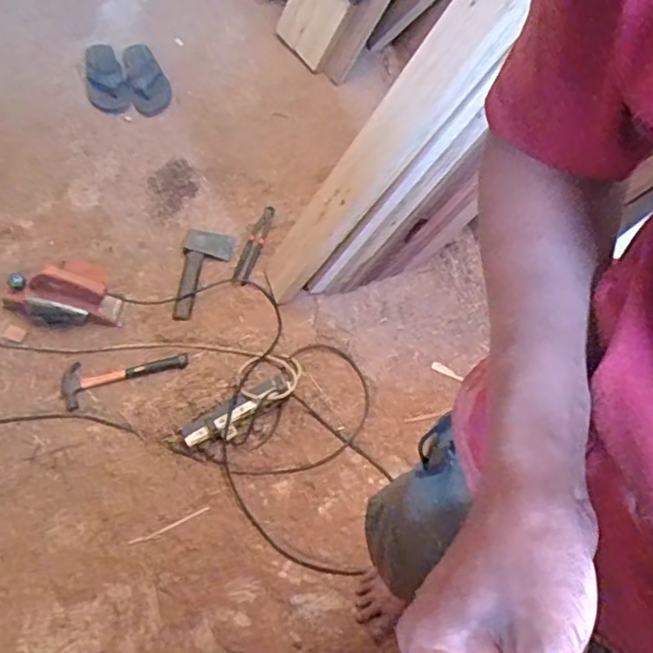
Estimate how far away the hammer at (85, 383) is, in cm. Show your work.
Edge pixels: (63, 400), (185, 353)
Real size parallel to the image plane ~ 28.9 cm
Size in pixels = sqrt((185 - 63)**2 + (400 - 353)**2) = 131 px
Focal length ~ 620 px
Depth = focal length * real size / size in pixels = 620 * 28.9 / 131 = 136.8 cm
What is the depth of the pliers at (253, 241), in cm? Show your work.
Edge pixels: (270, 206), (238, 284)
Real size parallel to the image plane ~ 21.2 cm
Size in pixels = sqrt((270 - 238)**2 + (284 - 206)**2) = 84 px
Depth = focal length * real size / size in pixels = 620 * 21.2 / 84 = 156.5 cm
